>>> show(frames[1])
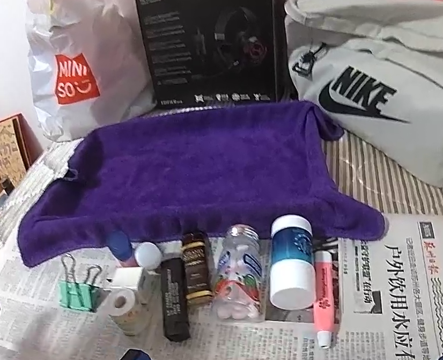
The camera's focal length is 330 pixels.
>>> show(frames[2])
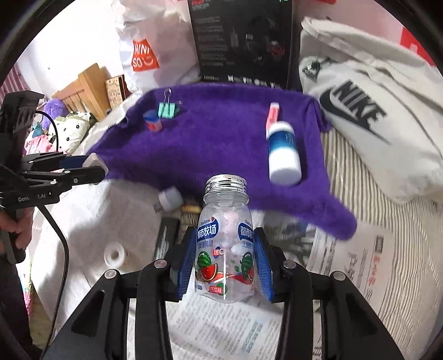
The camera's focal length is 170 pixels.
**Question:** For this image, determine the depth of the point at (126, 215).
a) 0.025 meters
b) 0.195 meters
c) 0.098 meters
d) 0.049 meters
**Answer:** b) 0.195 meters

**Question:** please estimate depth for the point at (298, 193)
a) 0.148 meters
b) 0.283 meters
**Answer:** a) 0.148 meters

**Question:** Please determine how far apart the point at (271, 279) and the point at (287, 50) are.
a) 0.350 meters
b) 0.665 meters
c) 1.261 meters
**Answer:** a) 0.350 meters

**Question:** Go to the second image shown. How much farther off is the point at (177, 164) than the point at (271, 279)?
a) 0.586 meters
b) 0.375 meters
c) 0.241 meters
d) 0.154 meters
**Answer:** d) 0.154 meters

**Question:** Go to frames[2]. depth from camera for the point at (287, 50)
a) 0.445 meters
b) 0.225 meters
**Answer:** b) 0.225 meters

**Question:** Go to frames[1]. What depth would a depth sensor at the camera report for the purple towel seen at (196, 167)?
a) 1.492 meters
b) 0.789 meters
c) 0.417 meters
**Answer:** c) 0.417 meters

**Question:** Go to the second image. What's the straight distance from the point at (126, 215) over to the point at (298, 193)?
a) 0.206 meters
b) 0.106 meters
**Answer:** a) 0.206 meters

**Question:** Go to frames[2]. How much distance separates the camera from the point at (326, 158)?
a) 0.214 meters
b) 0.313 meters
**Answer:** a) 0.214 meters

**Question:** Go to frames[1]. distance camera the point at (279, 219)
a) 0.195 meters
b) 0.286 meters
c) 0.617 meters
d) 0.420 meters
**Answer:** b) 0.286 meters

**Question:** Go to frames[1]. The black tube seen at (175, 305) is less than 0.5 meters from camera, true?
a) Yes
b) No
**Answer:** a) Yes

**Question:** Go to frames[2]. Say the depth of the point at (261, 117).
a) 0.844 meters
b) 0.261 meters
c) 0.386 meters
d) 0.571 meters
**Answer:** b) 0.261 meters

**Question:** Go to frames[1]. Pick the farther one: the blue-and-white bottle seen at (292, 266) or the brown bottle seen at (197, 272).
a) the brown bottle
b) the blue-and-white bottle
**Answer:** a) the brown bottle

